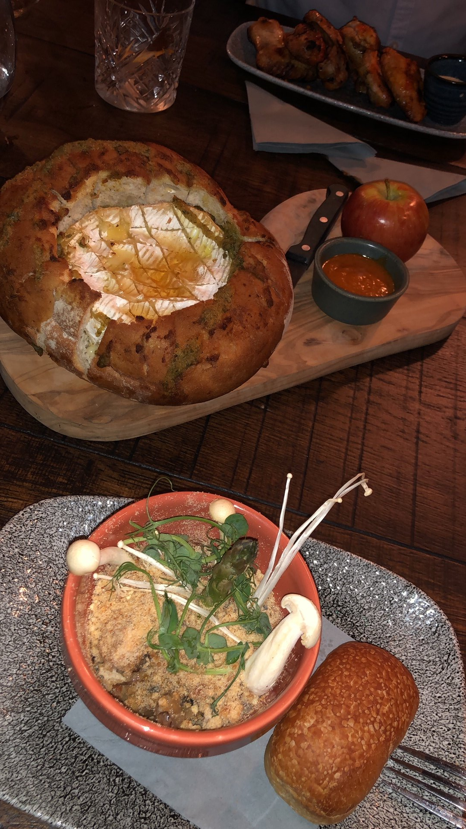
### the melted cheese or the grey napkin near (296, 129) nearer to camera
The melted cheese

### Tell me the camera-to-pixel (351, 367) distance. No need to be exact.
65 centimetres

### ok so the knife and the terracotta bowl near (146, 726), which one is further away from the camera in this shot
The knife

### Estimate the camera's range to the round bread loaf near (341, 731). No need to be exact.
41 centimetres

